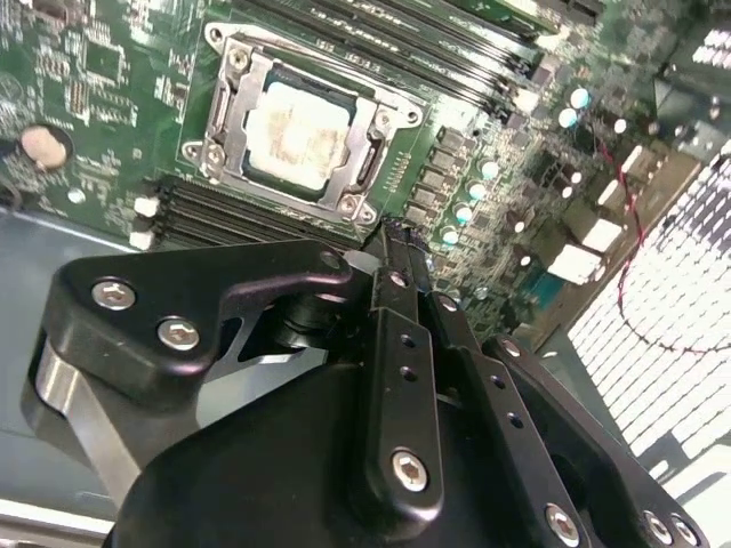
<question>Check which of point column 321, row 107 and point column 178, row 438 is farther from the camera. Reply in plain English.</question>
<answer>In this photo, of point column 321, row 107 and point column 178, row 438, the more distant one is point column 321, row 107.</answer>
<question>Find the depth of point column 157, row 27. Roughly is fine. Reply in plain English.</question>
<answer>The distance from the camera to point column 157, row 27 is 19 cm.</answer>
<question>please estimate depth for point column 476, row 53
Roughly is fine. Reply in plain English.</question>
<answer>The image puts point column 476, row 53 at a depth of 20 cm.</answer>
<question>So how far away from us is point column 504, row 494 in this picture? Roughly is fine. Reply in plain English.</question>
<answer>From the viewpoint of this photo, point column 504, row 494 is 7 cm away.</answer>
